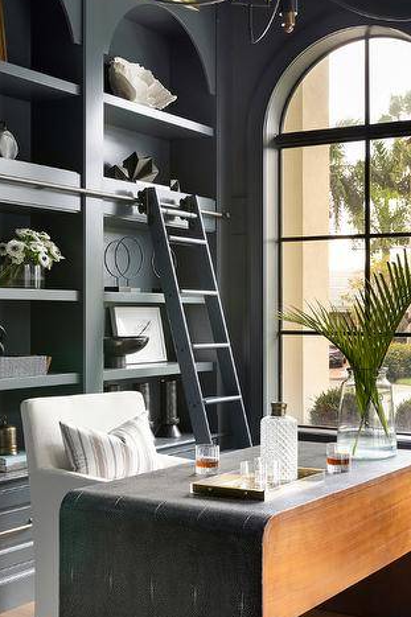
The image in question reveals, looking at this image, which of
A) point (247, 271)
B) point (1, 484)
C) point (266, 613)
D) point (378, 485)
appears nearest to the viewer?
point (266, 613)

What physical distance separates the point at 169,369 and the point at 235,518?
2.51m

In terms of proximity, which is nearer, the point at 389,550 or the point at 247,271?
the point at 389,550

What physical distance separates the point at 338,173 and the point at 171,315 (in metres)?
1.40

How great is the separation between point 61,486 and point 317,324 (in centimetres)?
115

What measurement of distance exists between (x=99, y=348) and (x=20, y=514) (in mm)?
911

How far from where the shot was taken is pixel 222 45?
17.6ft

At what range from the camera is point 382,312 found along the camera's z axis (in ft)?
10.5

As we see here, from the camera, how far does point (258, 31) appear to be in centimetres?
531

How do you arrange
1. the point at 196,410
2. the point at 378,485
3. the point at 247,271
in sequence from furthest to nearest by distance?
the point at 247,271 > the point at 196,410 > the point at 378,485

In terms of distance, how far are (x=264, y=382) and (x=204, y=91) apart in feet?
5.87

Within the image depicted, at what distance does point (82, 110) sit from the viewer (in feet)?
13.9

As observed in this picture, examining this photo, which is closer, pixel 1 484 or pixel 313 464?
pixel 313 464

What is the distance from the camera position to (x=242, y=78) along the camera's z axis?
17.6ft

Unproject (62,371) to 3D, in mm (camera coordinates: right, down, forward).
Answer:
(-698, 311, 4275)

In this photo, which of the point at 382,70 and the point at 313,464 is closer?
the point at 313,464

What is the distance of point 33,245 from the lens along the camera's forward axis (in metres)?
4.00

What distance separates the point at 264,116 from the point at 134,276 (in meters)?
1.24

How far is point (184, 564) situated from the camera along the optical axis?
2362mm

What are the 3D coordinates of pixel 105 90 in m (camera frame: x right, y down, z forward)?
(-0.53, -1.16, 4.65)

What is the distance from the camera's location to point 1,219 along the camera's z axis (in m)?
4.25

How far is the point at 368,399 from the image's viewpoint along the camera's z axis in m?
3.17

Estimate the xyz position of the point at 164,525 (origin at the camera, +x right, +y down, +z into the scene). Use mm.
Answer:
(-113, 599, 2405)
